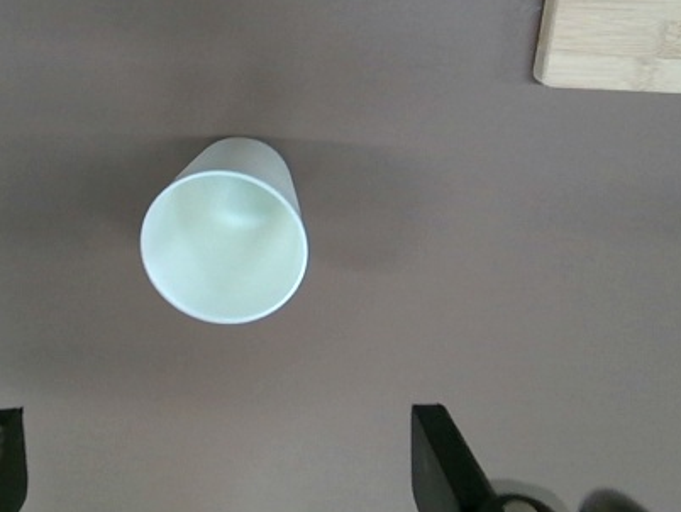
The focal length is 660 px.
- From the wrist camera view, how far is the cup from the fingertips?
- About 8.3 in
